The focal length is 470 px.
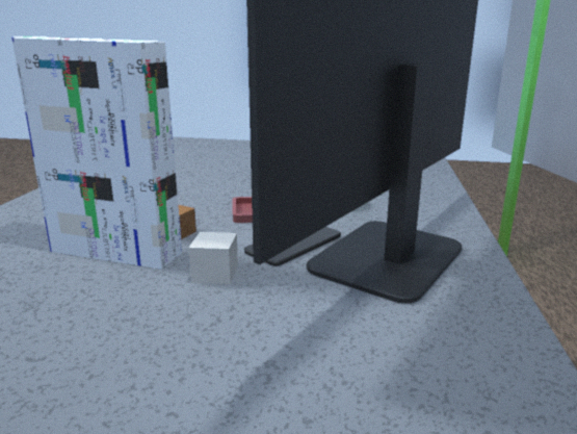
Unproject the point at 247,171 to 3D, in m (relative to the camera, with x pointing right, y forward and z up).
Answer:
(-0.095, 1.143, 0.110)

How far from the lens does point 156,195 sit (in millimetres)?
639

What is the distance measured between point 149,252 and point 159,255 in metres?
0.016

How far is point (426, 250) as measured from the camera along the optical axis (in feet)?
2.302

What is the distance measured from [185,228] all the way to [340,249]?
0.826ft

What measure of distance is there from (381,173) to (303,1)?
0.870ft

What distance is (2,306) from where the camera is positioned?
591mm

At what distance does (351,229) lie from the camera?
80.4 cm

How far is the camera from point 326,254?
0.691 meters

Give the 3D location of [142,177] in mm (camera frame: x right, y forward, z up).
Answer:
(-187, 630, 52)

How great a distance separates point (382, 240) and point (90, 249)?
428mm

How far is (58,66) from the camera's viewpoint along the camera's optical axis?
613 millimetres

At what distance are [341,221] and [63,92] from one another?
468mm

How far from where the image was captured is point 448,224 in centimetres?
82.5

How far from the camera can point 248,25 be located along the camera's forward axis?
36.3 cm

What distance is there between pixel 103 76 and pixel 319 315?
0.393 m

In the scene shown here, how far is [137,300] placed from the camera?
600 millimetres

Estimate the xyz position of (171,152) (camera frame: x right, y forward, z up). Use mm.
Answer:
(-159, 658, 88)
